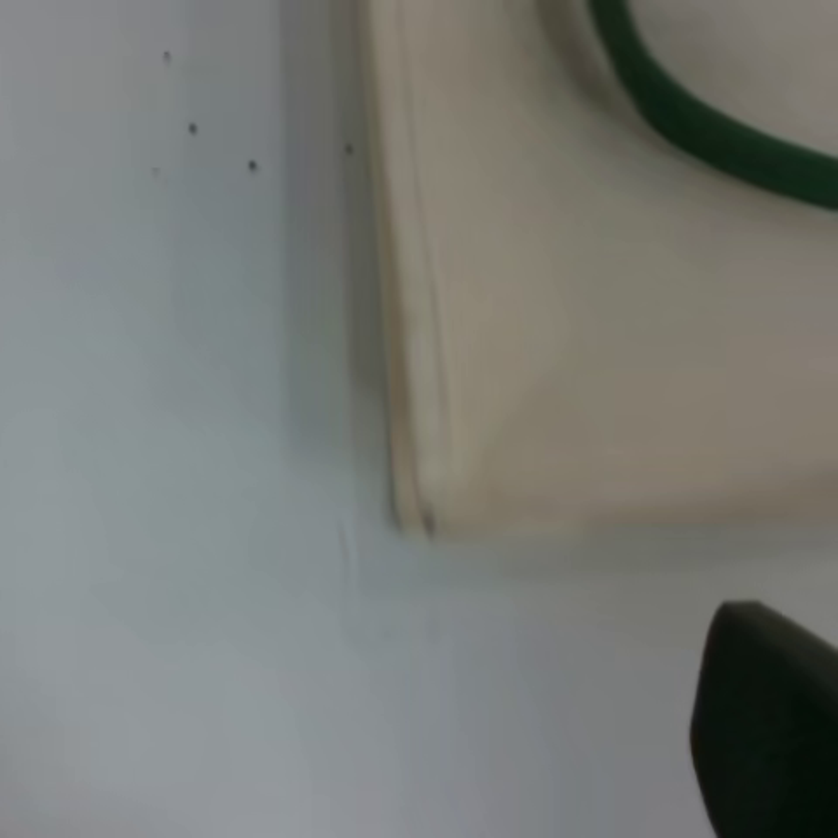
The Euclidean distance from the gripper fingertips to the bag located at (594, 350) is 9.2 inches.
